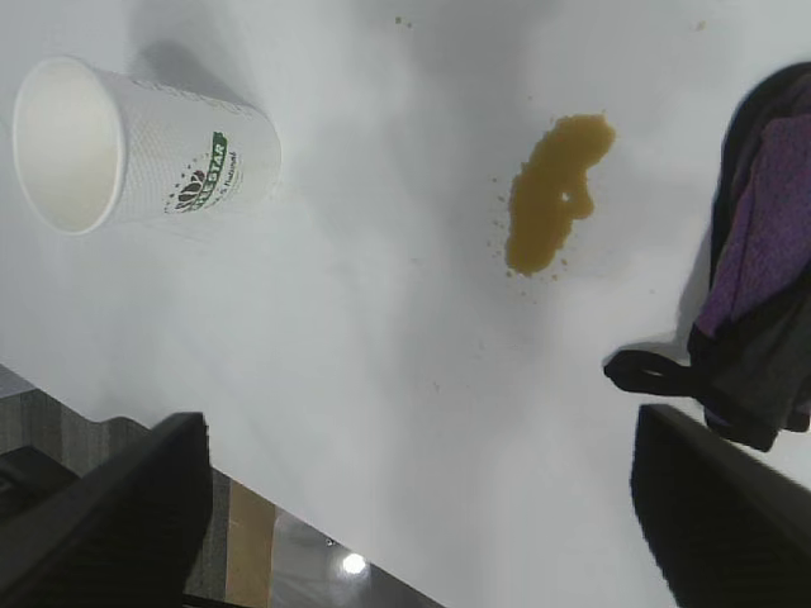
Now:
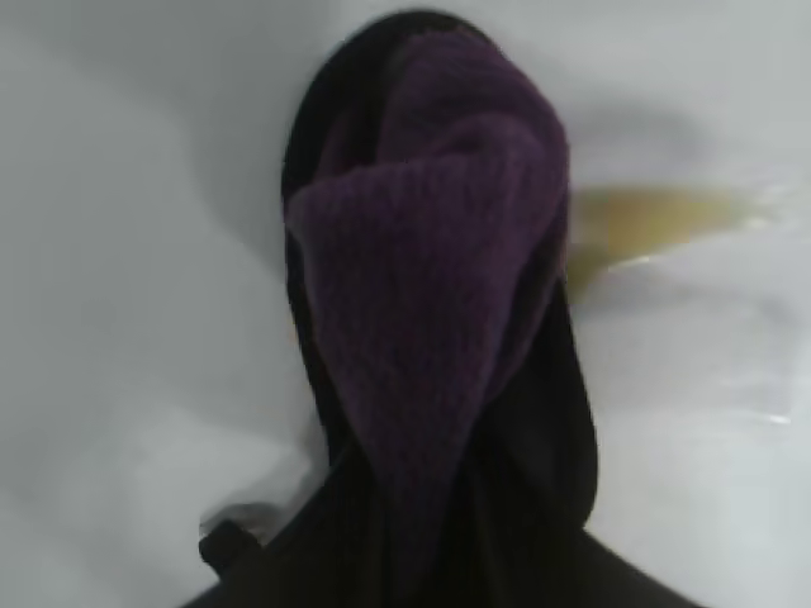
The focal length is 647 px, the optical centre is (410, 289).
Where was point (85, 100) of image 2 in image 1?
[407, 100]
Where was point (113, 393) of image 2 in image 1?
[405, 229]
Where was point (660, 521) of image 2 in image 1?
[653, 266]
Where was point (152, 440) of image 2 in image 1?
[419, 252]
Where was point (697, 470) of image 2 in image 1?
[667, 235]
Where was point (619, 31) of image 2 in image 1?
[611, 40]
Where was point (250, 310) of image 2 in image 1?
[464, 181]
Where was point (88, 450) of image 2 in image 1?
[392, 260]
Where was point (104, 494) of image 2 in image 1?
[396, 284]
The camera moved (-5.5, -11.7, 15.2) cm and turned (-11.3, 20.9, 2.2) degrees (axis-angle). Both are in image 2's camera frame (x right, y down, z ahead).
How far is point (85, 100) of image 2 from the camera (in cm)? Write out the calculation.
Match in image 1: (407, 100)
Lens distortion: small
Corrected for the turn = (407, 100) rotated by (11.3, -20.9, -2.2) degrees = (136, -67)
Parallax in y = -67 - 100 = -167 px
Pixels from centre = -67 - 289 = -356 px
Depth = (focal length · move down - pixels from centre · move ahead) / parallax = (647 · (-11.7) - (-356) · 15.2) / (-167) = (-7569.9 - (-5411.2)) / (-167) = -2158.7 / (-167) = 12.9 cm
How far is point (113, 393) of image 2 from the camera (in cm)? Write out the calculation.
Match in image 1: (405, 229)
Lens distortion: small
Corrected for the turn = (405, 229) rotated by (11.3, -20.9, -2.2) degrees = (146, 90)
Parallax in y = 90 - 393 = -303 px
Pixels from centre = 90 - 289 = -199 px
Depth = (focal length · move down - pixels from centre · move ahead) / parallax = (647 · (-11.7) - (-199) · 15.2) / (-303) = (-7569.9 - (-3024.8)) / (-303) = -4545.1 / (-303) = 15.0 cm
